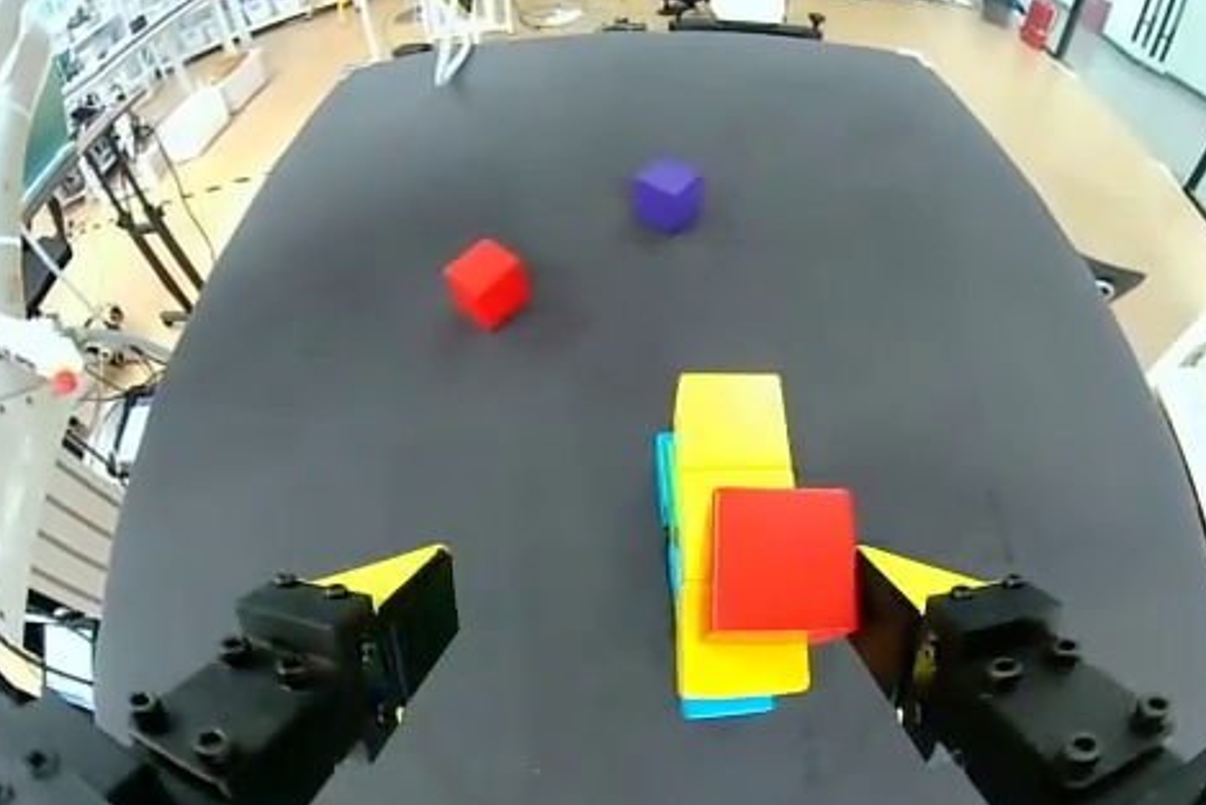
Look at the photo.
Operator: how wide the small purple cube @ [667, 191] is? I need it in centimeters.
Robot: 4.1 cm
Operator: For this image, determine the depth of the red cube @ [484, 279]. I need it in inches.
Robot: 10.2 in
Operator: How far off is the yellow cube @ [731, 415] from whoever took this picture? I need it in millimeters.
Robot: 148 mm
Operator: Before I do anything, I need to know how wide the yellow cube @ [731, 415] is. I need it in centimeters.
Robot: 3.0 cm
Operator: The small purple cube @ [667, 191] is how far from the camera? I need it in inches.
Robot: 11.9 in
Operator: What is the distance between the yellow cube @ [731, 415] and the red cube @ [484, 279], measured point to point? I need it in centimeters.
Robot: 16.6 cm
